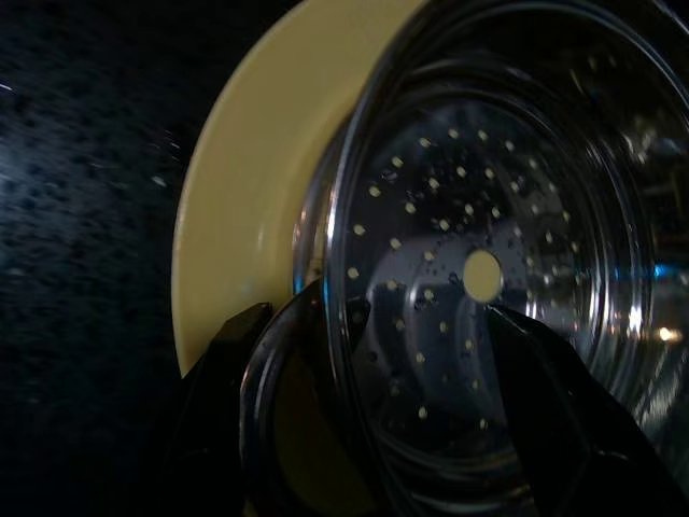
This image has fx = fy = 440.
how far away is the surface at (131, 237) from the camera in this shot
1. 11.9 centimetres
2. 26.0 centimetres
1.

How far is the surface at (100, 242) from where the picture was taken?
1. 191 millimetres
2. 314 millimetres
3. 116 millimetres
3.

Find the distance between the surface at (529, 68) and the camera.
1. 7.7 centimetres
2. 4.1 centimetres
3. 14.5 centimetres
3.

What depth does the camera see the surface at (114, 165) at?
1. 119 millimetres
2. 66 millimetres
1.

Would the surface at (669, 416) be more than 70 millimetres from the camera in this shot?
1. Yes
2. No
1.

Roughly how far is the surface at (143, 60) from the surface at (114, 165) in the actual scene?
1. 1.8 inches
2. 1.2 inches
2.

